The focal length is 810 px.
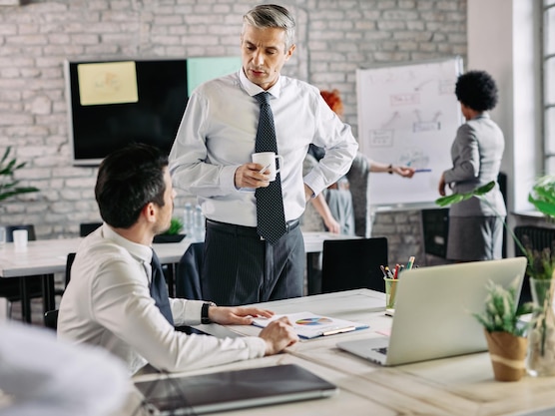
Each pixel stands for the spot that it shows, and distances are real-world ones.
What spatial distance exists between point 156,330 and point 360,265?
214cm

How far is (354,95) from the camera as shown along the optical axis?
6871 mm

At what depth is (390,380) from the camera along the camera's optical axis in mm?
1665

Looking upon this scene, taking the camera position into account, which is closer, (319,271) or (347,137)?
(347,137)

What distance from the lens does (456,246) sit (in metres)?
5.07

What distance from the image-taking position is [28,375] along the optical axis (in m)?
0.95

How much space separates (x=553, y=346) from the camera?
5.51 ft

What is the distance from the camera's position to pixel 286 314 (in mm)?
2372

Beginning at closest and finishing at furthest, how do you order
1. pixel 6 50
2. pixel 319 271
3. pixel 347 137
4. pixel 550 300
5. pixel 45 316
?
pixel 550 300 → pixel 45 316 → pixel 347 137 → pixel 319 271 → pixel 6 50

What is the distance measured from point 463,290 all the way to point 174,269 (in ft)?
10.1

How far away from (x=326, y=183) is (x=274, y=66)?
60 centimetres

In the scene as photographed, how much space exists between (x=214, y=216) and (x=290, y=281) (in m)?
0.38

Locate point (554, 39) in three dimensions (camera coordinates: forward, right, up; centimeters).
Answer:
(597, 204, 124)

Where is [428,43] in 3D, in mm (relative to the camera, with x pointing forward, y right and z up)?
(7014, 1312, 1429)

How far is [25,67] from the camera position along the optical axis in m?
6.31

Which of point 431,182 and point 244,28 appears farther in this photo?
point 431,182

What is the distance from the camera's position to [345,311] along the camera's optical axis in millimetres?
2433

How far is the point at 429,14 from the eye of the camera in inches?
276

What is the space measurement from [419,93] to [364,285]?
3.05 meters

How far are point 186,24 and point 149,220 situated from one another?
489 cm

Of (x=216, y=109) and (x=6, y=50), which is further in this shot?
(x=6, y=50)

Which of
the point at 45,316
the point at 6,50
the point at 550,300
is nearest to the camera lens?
the point at 550,300

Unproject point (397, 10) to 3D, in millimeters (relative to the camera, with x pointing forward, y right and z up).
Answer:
(6947, 1034, 1700)
